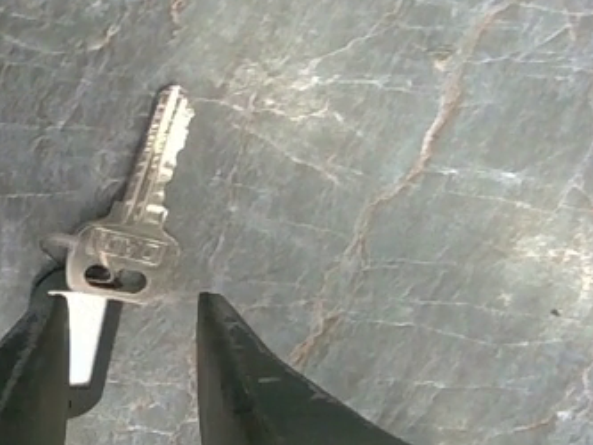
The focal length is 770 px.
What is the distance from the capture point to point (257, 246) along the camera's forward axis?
181mm

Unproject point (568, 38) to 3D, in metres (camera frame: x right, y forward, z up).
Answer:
(0.055, 0.172, 0.038)

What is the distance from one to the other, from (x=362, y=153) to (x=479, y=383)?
8.3cm

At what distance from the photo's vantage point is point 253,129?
0.165 meters

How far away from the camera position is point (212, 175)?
6.65 inches

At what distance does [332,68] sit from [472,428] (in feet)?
0.397

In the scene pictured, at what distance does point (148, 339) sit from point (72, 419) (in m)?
0.033

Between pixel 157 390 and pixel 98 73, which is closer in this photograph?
pixel 98 73

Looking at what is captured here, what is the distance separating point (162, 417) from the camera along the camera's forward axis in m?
0.204

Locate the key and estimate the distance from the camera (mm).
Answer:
[139,216], 167 mm

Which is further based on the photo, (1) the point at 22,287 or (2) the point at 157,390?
(2) the point at 157,390

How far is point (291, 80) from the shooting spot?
0.530 ft

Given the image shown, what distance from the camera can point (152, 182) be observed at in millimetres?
164

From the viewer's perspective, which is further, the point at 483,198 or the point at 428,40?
the point at 483,198

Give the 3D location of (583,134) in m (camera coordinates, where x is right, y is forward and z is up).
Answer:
(0.062, 0.186, 0.020)

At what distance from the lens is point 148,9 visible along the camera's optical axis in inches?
5.75

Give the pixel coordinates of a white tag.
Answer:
(86,330)

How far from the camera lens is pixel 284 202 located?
0.177 meters

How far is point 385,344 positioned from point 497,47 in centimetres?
8.0
